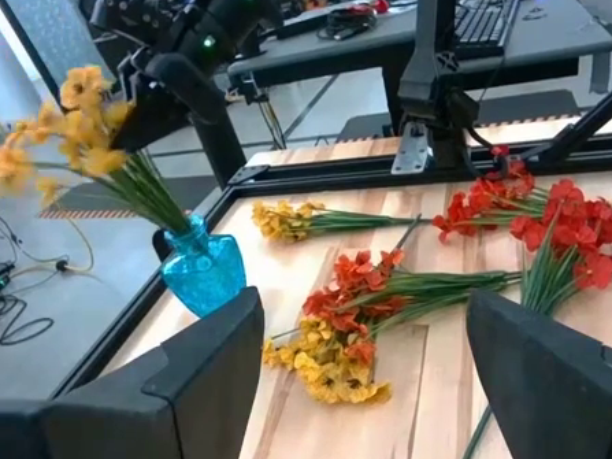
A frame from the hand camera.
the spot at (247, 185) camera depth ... 783 mm
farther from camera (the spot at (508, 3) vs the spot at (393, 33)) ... the spot at (508, 3)
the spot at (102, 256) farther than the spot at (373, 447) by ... 2259 mm
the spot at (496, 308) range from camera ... 90 mm
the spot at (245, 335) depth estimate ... 88 mm
